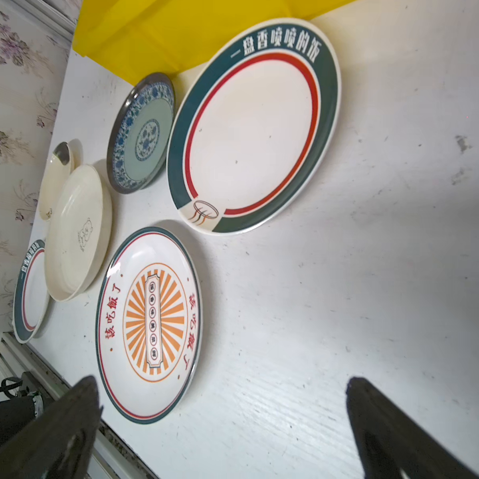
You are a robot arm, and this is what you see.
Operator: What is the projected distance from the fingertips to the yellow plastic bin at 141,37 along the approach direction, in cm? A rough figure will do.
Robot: 28 centimeters.
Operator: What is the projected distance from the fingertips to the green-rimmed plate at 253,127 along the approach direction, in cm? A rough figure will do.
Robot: 20 centimeters.
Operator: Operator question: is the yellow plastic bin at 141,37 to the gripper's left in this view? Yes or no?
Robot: Yes.
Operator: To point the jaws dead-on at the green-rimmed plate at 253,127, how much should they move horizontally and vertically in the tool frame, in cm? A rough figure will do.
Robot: 3 centimeters right; 6 centimeters up.
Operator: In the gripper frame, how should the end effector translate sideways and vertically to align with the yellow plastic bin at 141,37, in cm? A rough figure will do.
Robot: 8 centimeters left; 14 centimeters up.
